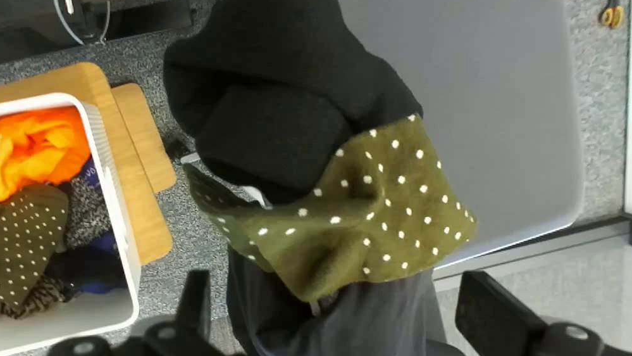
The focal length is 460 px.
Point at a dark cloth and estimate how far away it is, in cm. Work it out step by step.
Position in the image: (279, 87)
Opposite edges: (195, 141), (353, 35)
Apparent span = sqrt((353 - 195)**2 + (141 - 35)**2) = 190 px
Physical span ~ 9.7 cm
Depth = focal length * physical span / apparent span = 460 * 9.7 / 190 = 23.5 cm
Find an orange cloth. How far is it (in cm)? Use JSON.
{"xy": [17, 151], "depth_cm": 60.1}
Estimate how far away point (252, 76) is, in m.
0.219
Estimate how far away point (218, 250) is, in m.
1.429
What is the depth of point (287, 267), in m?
0.243
